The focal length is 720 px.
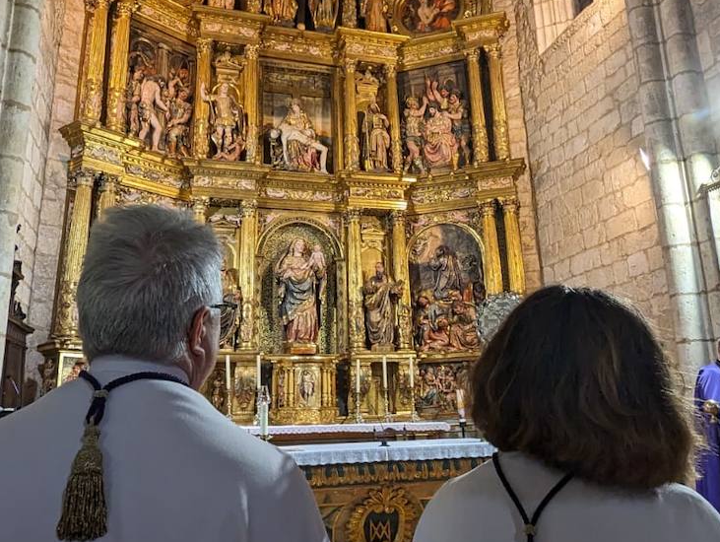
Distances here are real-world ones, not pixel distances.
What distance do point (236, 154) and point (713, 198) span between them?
5846mm

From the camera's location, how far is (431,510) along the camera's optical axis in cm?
122

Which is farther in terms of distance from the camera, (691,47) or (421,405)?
(421,405)

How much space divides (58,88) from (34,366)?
3334 millimetres

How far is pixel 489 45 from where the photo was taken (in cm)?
1027

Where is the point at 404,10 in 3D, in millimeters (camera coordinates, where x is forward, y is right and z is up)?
(10993, 700, 4118)

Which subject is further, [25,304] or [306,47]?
[306,47]

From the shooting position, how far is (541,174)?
9.64 meters

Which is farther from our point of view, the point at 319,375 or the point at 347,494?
the point at 319,375

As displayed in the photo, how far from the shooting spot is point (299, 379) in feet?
29.3

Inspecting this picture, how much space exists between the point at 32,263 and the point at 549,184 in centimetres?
636

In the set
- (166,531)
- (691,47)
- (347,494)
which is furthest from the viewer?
(691,47)

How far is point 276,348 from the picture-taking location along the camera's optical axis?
904 cm

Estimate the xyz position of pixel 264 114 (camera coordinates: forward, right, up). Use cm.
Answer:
(1015, -137, 226)

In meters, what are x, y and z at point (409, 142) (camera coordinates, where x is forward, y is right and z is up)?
(10.39, 0.72, 1.90)

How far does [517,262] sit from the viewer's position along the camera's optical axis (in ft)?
31.0

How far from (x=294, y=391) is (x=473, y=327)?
2452mm

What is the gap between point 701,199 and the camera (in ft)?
20.2

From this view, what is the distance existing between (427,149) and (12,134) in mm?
6347

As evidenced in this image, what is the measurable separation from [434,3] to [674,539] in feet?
35.9

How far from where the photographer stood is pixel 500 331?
1253 millimetres

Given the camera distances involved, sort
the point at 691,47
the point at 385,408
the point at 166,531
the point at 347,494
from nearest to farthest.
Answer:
the point at 166,531 → the point at 347,494 → the point at 691,47 → the point at 385,408

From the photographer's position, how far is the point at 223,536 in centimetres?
102
